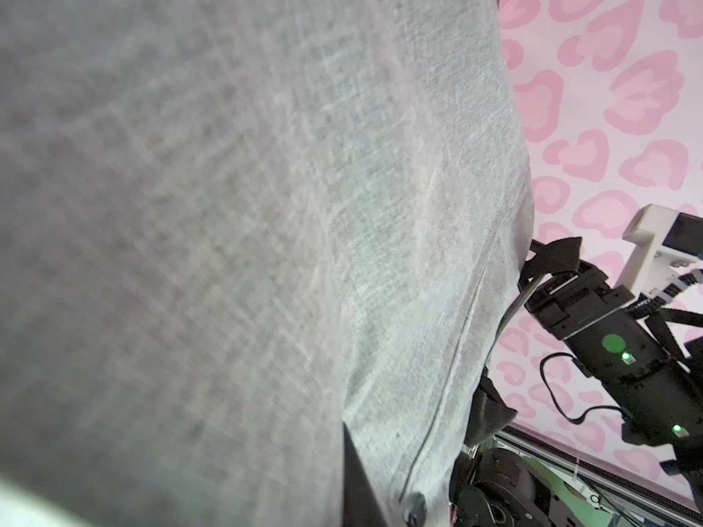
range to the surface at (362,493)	6.1 centimeters.
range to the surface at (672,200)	47.6 centimeters.
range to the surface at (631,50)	43.6 centimeters.
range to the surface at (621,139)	47.4 centimeters.
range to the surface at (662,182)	47.3 centimeters.
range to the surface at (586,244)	54.6 centimeters.
